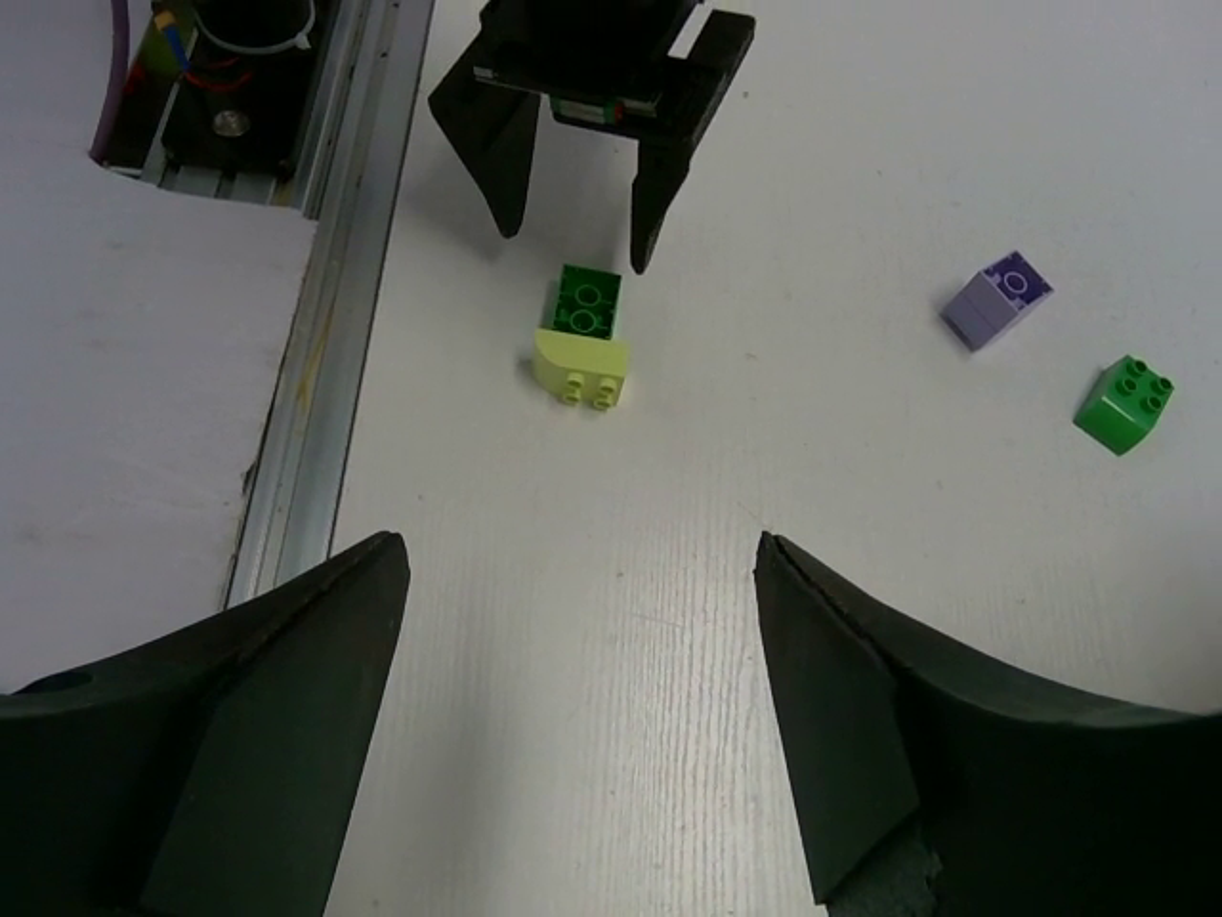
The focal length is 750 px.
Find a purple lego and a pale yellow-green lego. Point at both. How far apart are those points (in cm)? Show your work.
Purple lego: at (1007, 287), depth ≈ 40.3 cm
Pale yellow-green lego: at (579, 367), depth ≈ 36.1 cm
Offset in the image plane ≈ 23.6 cm
Depth offset = 40.3 - 36.1 = 4.2 cm
Distance = √(offset in the image plane² + depth offset²) = √(23.6² + 4.2²) = 24.0 cm
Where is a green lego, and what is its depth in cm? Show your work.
Position in the image: (1121, 409)
Edge pixels: (1100, 440), (1148, 369)
Apparent size = √((1148 - 1100)² + (440 - 369)²) = 86 px
Physical size ≈ 4.9 cm
Depth = focal length · physical size / apparent size = 750 · 4.9 / 86 = 42.7 cm
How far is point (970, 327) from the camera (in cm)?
42.6
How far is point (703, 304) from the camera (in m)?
0.421
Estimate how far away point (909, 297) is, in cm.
44.3
